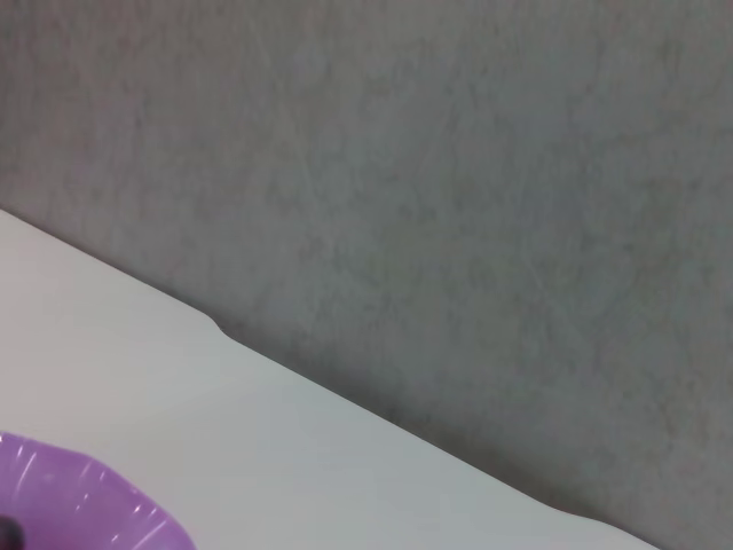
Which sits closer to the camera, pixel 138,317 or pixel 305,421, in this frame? pixel 305,421
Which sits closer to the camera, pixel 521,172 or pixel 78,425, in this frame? pixel 78,425
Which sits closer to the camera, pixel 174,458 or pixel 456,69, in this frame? pixel 174,458
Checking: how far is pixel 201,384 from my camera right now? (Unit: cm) 54.4 cm
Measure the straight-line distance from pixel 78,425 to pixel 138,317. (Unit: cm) 20.6 cm
